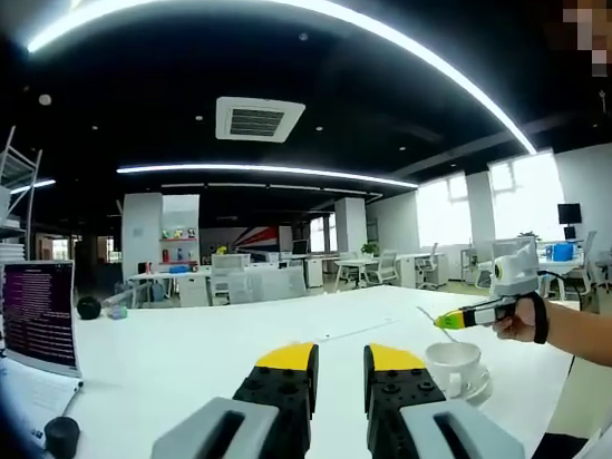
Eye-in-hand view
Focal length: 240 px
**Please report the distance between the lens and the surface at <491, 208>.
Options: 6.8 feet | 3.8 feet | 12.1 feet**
12.1 feet

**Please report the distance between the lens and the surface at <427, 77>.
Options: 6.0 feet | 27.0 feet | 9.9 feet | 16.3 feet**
6.0 feet

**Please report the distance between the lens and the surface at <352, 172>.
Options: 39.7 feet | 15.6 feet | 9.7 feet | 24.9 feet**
15.6 feet

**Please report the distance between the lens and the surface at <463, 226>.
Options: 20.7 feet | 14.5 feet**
14.5 feet

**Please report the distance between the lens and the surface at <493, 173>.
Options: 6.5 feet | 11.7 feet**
11.7 feet

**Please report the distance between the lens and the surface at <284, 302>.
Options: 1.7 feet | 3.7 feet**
3.7 feet

